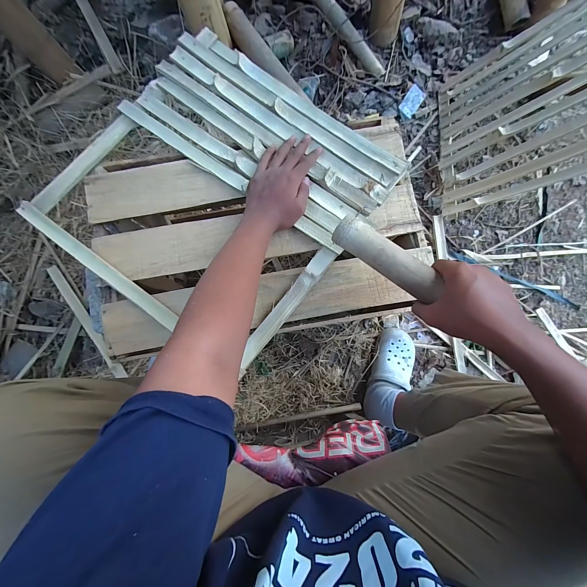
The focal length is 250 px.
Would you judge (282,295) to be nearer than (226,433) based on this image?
No

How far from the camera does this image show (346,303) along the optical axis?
442mm

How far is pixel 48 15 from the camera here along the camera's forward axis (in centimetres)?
86.2

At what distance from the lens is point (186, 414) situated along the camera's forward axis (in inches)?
7.56

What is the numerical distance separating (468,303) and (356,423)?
14.89 inches

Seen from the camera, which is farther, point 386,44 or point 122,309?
point 386,44

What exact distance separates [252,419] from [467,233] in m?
0.855

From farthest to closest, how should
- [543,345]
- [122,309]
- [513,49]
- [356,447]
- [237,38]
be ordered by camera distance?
[237,38] → [513,49] → [356,447] → [122,309] → [543,345]

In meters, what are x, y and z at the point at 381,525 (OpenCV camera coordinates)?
(0.094, 0.247, 0.267)

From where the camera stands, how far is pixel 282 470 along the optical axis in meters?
0.479

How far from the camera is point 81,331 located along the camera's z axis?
76.5 centimetres

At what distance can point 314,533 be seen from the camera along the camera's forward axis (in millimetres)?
294

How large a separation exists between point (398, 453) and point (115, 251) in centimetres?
59.5

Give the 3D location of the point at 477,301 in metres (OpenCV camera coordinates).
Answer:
(0.210, 0.009, 0.286)

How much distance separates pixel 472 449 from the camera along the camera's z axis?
1.135ft

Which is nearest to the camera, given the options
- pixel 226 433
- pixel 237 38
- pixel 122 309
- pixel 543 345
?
pixel 226 433

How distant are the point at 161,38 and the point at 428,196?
38.14 inches

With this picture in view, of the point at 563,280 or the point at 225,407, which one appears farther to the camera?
the point at 563,280

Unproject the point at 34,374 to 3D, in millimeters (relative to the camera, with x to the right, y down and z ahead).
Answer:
(-789, 245, 764)

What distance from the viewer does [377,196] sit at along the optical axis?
42.8 cm

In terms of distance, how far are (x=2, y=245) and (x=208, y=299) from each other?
99.0 centimetres

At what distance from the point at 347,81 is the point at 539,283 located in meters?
0.886

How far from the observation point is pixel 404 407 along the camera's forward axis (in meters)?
0.576
